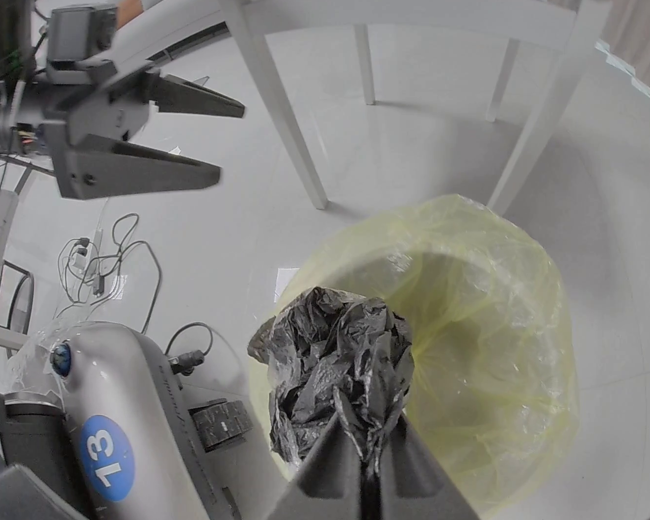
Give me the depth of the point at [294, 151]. 40.1 centimetres
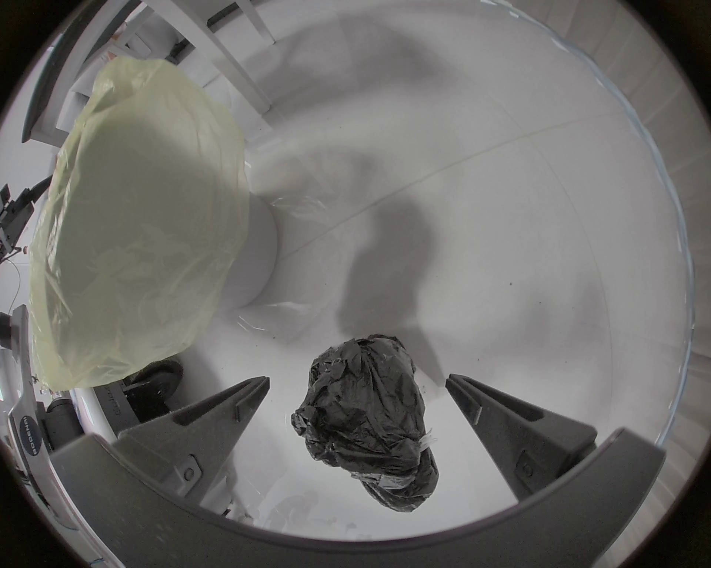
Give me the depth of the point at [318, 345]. 24.1 centimetres
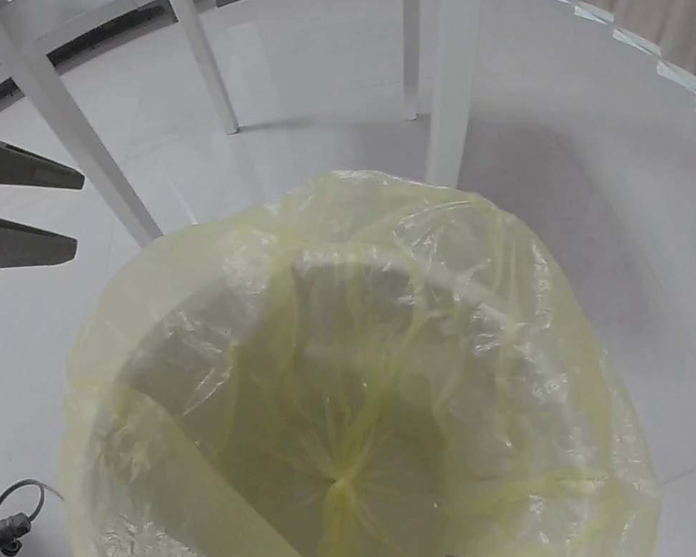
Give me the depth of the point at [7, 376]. 42.1 centimetres
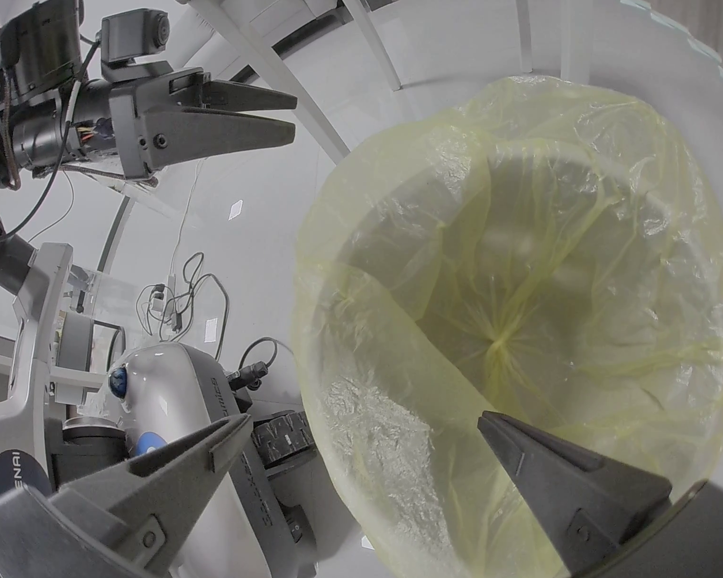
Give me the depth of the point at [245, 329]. 52.9 centimetres
